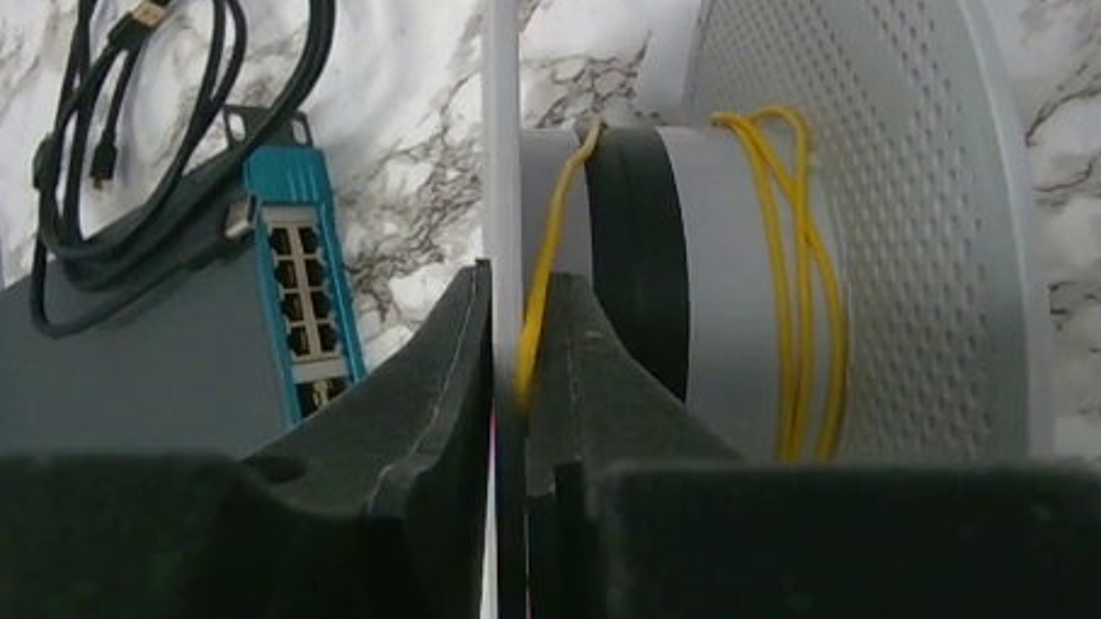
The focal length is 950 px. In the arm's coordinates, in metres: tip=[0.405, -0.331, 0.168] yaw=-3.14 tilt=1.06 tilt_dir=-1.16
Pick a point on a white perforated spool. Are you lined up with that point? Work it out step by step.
White perforated spool: pixel (842, 13)
Spot straight below the gripper: (629, 286)
Gap right in the picture ≈ 0.031 m
Gap up in the picture ≈ 0.051 m
Picture right, in the arm's axes = (cos(yaw), sin(yaw)) = (cos(-3.14), sin(-3.14)) = (-1.000, -0.002)
Picture up, in the arm's axes = (-sin(yaw), cos(yaw)) = (0.002, -1.000)
Move = gap right · picture right + gap up · picture up = 0.031 · (-1.000, -0.002) + 0.051 · (0.002, -1.000) = (-0.031, -0.051) m
New position = tip + move = (0.405, -0.331) + (-0.031, -0.051) = (0.374, -0.382) m
Distance to move = √((-0.031)² + (-0.051)²) = 0.060 m
Lined up (within 0.02 m)? 0.060 ≥ 0.02, so no
